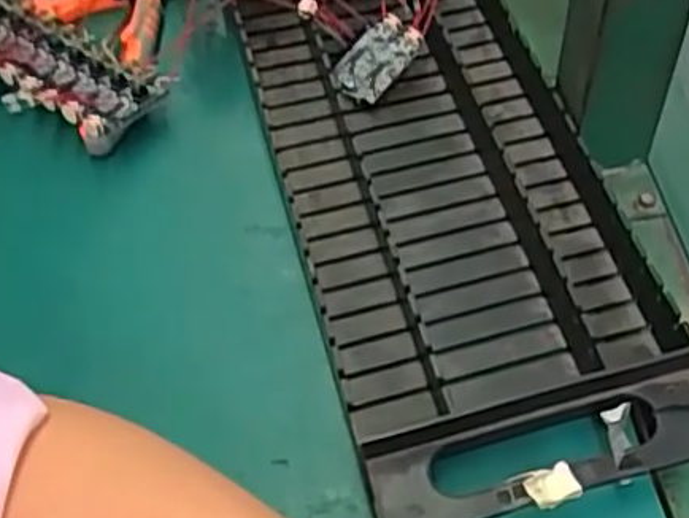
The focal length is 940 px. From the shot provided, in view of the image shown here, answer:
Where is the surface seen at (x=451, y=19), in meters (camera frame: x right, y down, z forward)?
(0.060, -0.133, 0.529)

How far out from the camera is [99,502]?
0.28 m

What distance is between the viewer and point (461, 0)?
0.54 m

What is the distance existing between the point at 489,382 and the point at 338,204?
121 millimetres

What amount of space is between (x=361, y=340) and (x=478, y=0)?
8.96 inches

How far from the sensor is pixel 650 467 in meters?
0.34

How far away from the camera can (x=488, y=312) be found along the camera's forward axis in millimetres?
405

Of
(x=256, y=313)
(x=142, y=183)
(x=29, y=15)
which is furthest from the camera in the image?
(x=29, y=15)

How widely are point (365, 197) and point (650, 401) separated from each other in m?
0.17

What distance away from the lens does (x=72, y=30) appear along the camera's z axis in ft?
1.75

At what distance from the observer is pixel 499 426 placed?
13.94 inches

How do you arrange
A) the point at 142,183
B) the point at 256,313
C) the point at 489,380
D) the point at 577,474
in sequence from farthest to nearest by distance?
1. the point at 142,183
2. the point at 256,313
3. the point at 489,380
4. the point at 577,474

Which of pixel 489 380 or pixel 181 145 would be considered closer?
pixel 489 380

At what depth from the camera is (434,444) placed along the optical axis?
1.149 feet

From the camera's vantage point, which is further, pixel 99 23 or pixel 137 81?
pixel 99 23

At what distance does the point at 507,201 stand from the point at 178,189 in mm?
165

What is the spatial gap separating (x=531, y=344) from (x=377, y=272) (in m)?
0.08

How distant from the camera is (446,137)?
47.5 cm

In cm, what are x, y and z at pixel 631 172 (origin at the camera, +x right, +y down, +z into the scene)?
(13.9, -4.2, 44.7)

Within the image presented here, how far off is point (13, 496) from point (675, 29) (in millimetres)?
303

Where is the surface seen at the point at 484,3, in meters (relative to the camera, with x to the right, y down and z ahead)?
(0.079, -0.141, 0.525)

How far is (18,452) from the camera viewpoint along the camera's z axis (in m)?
0.29
